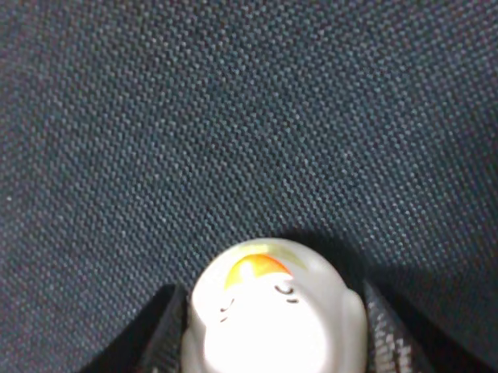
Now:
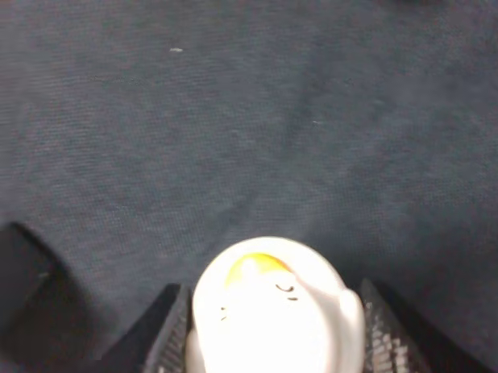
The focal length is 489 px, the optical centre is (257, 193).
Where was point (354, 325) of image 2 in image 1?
moved
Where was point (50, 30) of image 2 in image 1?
out of view
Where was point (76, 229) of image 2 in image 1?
out of view
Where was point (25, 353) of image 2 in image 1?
out of view
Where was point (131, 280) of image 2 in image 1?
out of view
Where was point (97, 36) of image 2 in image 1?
out of view
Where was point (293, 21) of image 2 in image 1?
out of view
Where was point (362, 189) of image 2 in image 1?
out of view
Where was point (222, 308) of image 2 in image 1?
moved
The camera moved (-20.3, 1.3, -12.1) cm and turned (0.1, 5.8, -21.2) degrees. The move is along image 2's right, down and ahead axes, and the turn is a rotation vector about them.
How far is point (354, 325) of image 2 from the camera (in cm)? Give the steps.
In image 1: it moved, so can't triangulate
Depth ≈ 10.8 cm
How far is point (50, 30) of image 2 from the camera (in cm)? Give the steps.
In image 1: out of view, so can't triangulate
Depth ≈ 22.7 cm
